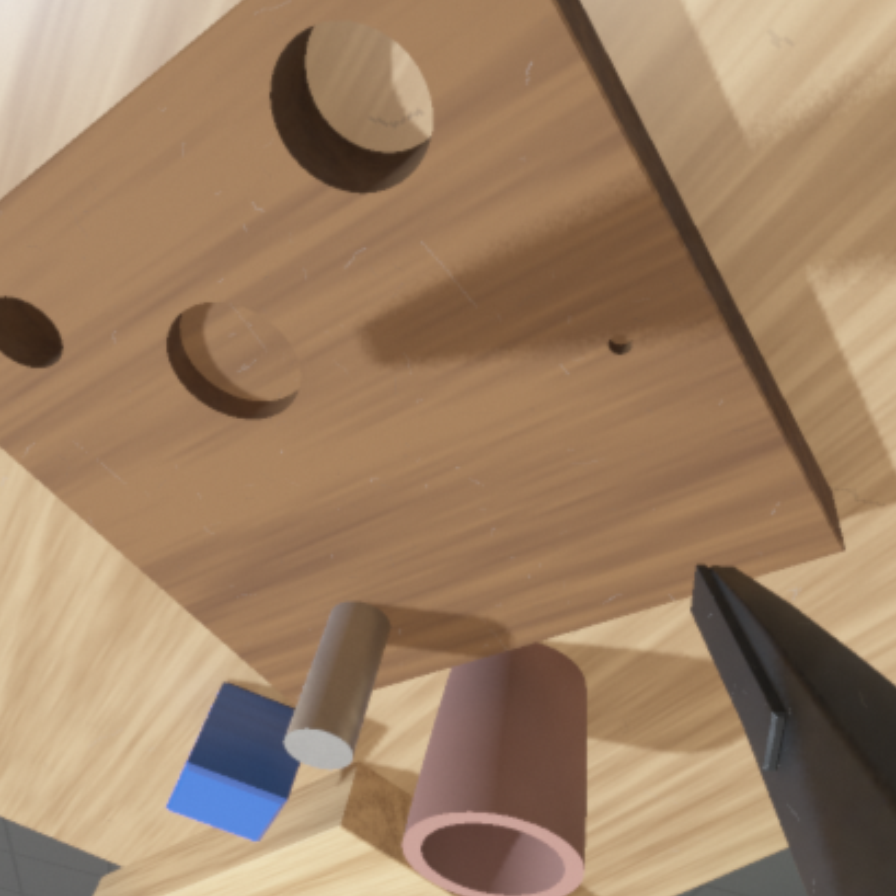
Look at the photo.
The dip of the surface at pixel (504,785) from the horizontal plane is 89°.
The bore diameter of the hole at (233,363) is 0.026 m.
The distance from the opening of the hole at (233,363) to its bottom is 0.006 m.
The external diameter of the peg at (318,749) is 0.015 m.
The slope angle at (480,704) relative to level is 87°.
